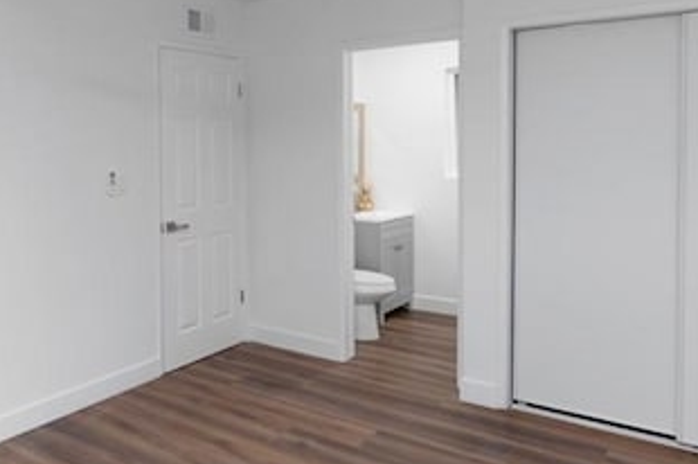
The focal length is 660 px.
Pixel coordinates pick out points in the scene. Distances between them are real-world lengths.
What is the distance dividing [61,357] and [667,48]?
11.1 feet

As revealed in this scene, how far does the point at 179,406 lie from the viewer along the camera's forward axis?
3623mm

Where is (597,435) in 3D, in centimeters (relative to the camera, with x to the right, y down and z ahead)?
(117, 97, 364)

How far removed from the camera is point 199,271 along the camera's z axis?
4337 millimetres

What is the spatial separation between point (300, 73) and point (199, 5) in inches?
32.2

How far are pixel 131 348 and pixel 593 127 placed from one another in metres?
2.79

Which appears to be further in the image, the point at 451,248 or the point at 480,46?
the point at 451,248

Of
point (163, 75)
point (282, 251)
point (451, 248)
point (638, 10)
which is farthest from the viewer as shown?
point (451, 248)

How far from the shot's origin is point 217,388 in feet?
12.8

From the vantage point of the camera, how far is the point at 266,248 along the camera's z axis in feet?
15.4

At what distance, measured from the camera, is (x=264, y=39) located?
14.8 feet

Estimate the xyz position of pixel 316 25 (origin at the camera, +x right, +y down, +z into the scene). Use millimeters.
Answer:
(-227, -1378, 4304)

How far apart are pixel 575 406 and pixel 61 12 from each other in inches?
133

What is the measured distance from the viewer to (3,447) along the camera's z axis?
9.95ft

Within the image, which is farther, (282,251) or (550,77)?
(282,251)

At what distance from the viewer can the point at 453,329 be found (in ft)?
17.5

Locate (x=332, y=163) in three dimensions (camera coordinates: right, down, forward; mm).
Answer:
(-131, -461, 4372)

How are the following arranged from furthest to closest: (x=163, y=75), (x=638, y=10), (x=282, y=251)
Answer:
1. (x=282, y=251)
2. (x=163, y=75)
3. (x=638, y=10)

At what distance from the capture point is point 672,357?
3522mm

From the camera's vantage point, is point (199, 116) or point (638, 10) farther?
point (199, 116)

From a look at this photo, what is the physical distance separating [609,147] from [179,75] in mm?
2456

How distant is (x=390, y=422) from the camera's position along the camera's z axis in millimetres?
3606

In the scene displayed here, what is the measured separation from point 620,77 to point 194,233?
8.47 feet
